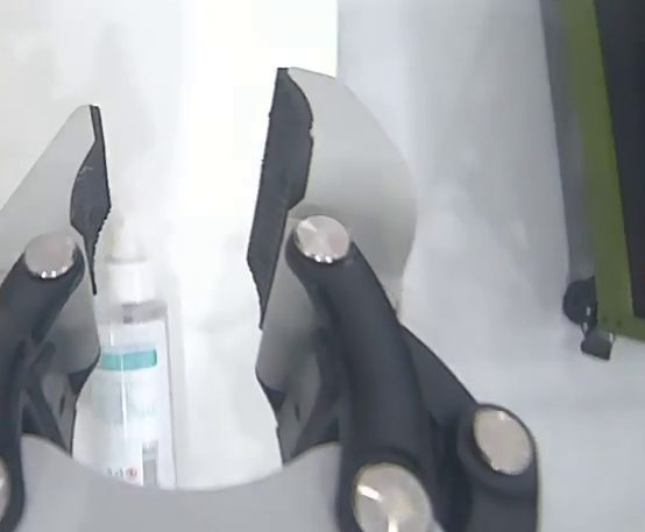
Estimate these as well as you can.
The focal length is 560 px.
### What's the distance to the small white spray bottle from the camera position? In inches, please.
I'd estimate 11.7 inches.

